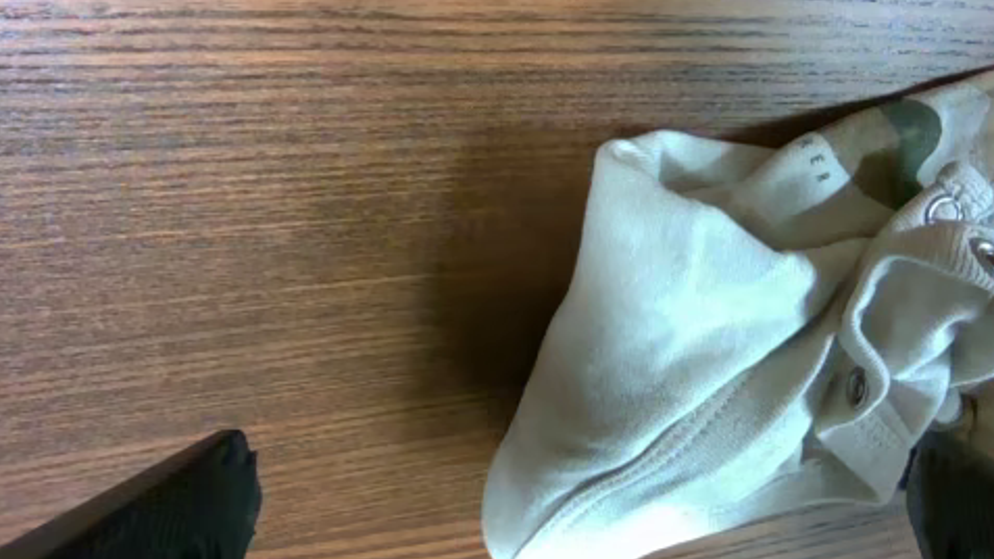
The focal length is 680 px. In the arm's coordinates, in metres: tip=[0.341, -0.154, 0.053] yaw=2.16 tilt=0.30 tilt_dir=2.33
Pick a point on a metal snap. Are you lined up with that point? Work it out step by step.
Metal snap: at (859, 389)
Where the gripper would land: (502, 262)
Gap right in the image ≈ 0.077 m
Gap up in the image ≈ -0.027 m
Image right, in the arm's axes = (cos(yaw), sin(yaw)) = (cos(2.16), sin(2.16)) = (-0.556, 0.831)
Image up, in the arm's axes = (-sin(yaw), cos(yaw)) = (-0.831, -0.556)
Move = gap right × image right + gap up × image up = 0.077 × (-0.556, 0.831) + (-0.027) × (-0.831, -0.556) = (-0.020, 0.079) m
Goal = tip + move = (0.341, -0.154) + (-0.020, 0.079) = (0.321, -0.075) m
Length of the move = √((-0.020)² + 0.079²) = 0.081 m
Lined up (within 0.02 m)? 0.081 ≥ 0.02, so no
